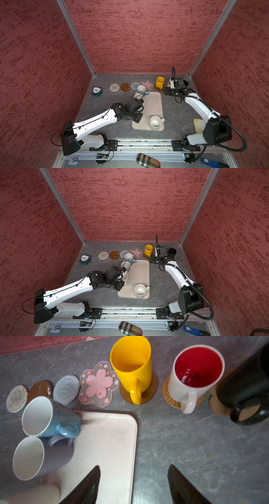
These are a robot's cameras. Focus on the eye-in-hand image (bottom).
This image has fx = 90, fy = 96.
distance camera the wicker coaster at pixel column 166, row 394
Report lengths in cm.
25.9 centimetres
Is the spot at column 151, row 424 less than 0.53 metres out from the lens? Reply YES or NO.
YES
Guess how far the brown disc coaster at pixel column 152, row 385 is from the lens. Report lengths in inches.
10.4 inches
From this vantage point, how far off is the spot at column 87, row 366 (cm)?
34.1 centimetres
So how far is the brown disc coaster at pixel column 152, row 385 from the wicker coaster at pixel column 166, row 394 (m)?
0.042 metres
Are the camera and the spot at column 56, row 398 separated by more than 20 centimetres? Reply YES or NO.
YES
